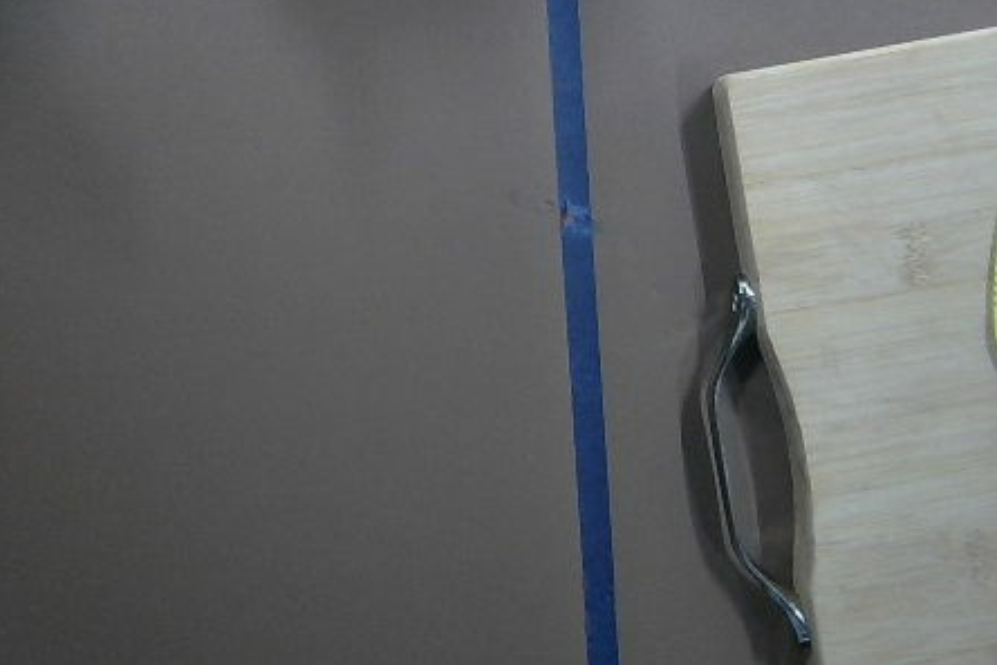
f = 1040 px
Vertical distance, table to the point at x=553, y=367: 0.0cm
